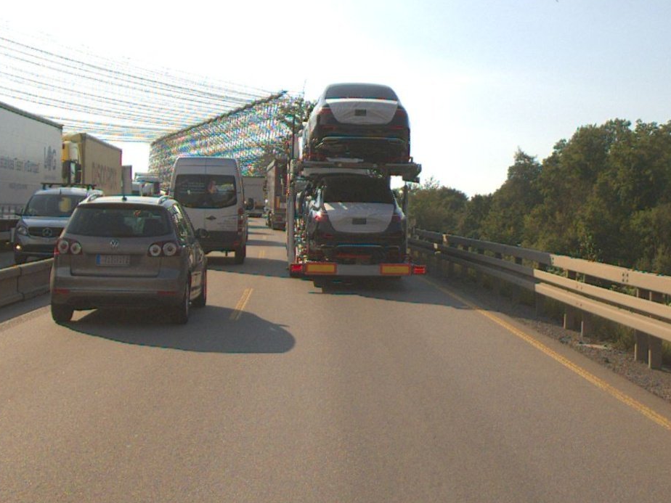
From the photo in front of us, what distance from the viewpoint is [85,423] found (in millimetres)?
8227

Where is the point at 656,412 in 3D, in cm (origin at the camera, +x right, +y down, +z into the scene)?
(246, 118, 900)

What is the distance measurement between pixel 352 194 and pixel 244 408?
1334cm

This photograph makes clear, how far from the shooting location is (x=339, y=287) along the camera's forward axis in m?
21.8

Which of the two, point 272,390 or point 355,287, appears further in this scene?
point 355,287

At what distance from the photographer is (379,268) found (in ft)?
69.8

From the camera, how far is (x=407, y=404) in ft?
30.2

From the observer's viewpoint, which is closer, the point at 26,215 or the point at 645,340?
the point at 645,340

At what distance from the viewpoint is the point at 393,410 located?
896 centimetres

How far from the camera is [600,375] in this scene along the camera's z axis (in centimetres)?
1103

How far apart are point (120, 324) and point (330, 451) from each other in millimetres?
7936

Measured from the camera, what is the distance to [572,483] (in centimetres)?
667

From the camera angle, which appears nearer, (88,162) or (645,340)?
(645,340)

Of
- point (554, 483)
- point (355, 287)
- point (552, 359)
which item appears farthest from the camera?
point (355, 287)

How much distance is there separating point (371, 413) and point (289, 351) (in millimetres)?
3713

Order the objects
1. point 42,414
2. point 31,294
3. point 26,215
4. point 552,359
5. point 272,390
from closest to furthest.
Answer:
point 42,414, point 272,390, point 552,359, point 31,294, point 26,215

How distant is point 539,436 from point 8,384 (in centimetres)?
459

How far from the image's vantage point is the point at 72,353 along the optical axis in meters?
12.1

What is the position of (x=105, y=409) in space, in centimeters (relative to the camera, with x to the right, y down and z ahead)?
(-173, 113, 893)

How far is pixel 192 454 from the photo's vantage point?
7.32m

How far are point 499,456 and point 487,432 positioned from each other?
665 mm

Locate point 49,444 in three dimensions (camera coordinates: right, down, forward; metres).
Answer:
(-1.83, 1.17, 7.59)

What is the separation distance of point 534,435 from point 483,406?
1.12 meters
